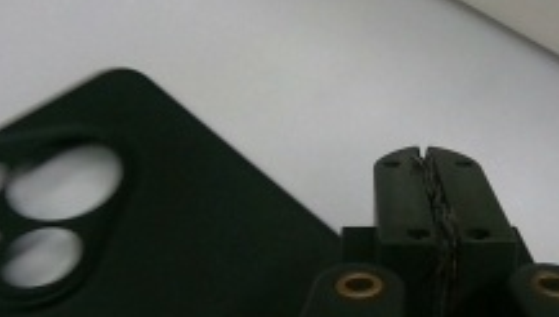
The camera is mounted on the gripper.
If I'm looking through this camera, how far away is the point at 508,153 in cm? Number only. 18.1
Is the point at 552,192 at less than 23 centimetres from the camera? yep
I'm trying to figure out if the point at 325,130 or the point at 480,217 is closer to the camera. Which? point at 480,217
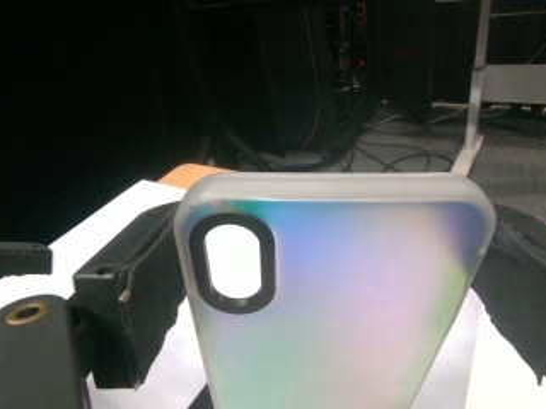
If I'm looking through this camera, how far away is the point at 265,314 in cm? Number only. 8.2
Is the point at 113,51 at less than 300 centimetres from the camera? yep
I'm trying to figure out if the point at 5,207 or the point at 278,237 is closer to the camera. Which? point at 278,237
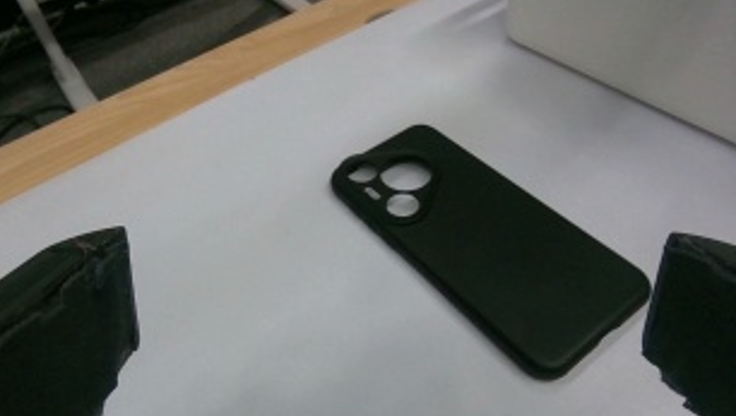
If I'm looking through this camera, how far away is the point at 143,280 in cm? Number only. 27.0
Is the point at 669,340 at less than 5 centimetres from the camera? nope
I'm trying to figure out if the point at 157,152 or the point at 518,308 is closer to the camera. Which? point at 518,308
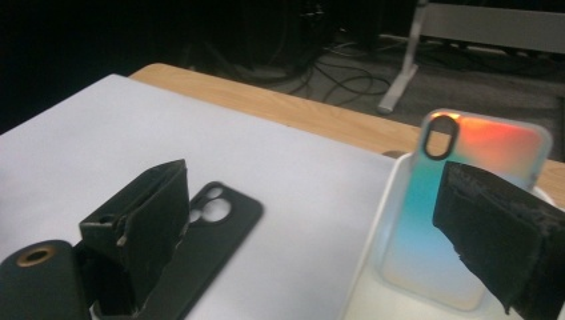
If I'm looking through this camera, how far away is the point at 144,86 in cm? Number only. 52.0
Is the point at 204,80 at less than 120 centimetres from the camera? yep
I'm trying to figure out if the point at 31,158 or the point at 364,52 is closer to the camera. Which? point at 31,158
